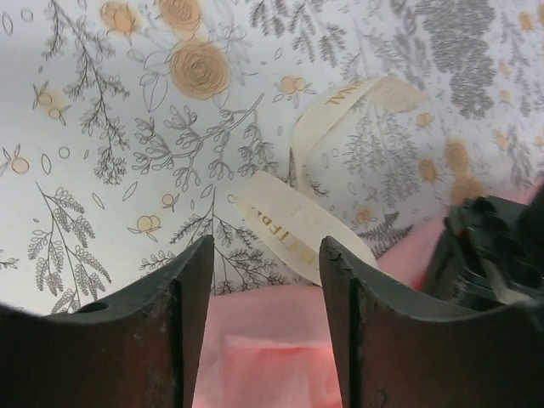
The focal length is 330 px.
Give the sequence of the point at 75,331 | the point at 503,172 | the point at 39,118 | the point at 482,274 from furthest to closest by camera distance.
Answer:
the point at 503,172 → the point at 39,118 → the point at 482,274 → the point at 75,331

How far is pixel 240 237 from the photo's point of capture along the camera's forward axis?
0.752 feet

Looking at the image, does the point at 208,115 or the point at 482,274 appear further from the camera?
the point at 208,115

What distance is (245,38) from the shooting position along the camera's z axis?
0.772 ft

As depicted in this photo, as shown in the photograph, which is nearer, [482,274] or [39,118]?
[482,274]

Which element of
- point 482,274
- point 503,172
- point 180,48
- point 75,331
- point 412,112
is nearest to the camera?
point 75,331

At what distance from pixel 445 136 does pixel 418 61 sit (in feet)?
0.236

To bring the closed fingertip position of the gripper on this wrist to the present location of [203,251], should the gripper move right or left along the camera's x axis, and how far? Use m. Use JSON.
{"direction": "left", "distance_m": 0.024}

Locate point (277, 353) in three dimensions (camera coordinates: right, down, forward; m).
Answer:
(0.004, 0.077, 0.174)

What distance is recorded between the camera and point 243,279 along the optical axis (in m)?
0.229

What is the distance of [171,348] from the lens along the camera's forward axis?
3.40 inches

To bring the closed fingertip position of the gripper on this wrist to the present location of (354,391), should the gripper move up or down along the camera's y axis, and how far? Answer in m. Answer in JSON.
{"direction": "down", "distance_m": 0.036}

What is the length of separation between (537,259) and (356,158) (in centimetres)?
15.3

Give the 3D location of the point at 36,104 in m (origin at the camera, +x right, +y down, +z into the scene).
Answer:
(-0.133, -0.057, 0.187)

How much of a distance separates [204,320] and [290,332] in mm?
70

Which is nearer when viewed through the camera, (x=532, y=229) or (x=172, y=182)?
(x=532, y=229)

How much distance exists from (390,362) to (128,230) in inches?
6.95

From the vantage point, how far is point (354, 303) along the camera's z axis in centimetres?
9.3

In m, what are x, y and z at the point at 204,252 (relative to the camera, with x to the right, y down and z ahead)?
(-0.026, 0.018, 0.129)

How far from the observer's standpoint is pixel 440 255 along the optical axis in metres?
0.179

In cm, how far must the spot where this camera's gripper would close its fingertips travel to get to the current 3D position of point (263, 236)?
8.2

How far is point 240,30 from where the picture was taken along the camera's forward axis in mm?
234

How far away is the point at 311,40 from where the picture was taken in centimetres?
25.5

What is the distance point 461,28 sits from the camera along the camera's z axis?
318 mm

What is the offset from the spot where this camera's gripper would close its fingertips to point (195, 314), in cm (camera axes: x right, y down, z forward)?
(-2.4, 2.0, -3.5)

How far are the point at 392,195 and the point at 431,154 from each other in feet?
0.196

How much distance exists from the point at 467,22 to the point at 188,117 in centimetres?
29.3
